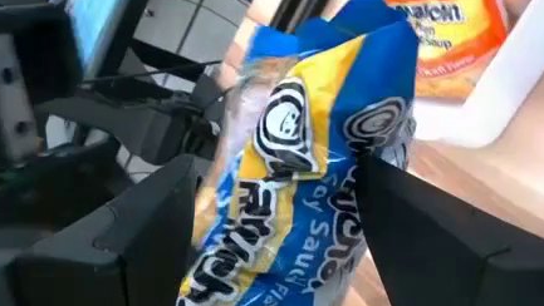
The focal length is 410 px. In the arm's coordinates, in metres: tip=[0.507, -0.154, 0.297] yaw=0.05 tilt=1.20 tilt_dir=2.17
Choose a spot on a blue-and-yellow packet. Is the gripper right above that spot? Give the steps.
Blue-and-yellow packet: at (310, 171)
Going straight down, the gripper lands at: (281, 172)
Offset right in the picture ≈ 0.013 m
Offset up in the picture ≈ -0.006 m
Picture right, in the arm's axes = (cos(yaw), sin(yaw)) = (cos(0.05), sin(0.05)) = (0.999, 0.050)
Picture up, in the arm's axes = (-sin(yaw), cos(yaw)) = (-0.050, 0.999)
Move = offset right * picture right + offset up * picture up = 0.013 * (0.999, 0.050) + (-0.006) * (-0.050, 0.999) = (0.013, -0.005) m
New position = tip + move = (0.507, -0.154) + (0.013, -0.005) = (0.520, -0.159) m
Length of the move = sqrt(0.013^2 + (-0.005)^2) = 0.014 m
Lined up (within 0.02 m)? 0.014 < 0.02, so yes
